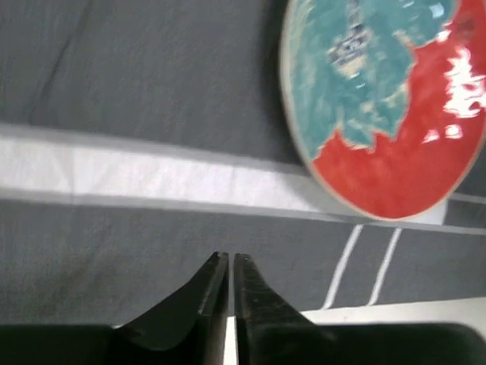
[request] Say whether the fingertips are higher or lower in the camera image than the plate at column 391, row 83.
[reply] Lower
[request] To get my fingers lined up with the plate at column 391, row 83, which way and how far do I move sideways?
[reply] 0.118 m to the right
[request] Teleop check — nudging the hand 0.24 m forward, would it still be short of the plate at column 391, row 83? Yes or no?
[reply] No
